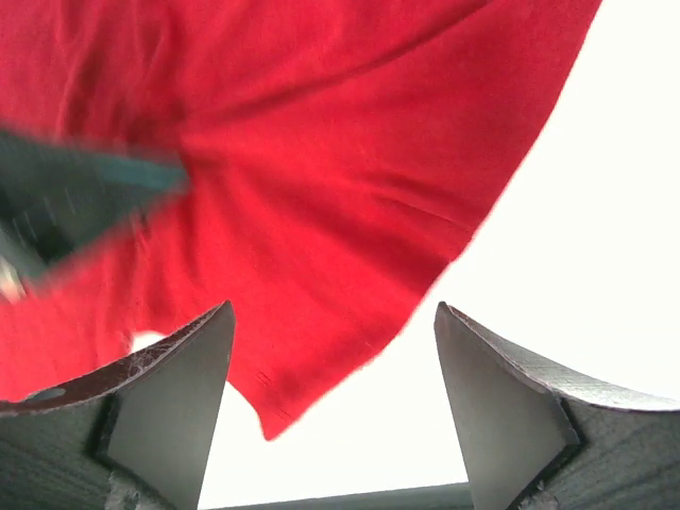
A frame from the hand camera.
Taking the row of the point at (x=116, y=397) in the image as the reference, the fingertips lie above it.
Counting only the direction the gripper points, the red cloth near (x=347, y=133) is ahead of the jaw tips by 9.9 cm.
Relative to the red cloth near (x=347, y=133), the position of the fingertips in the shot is lower.
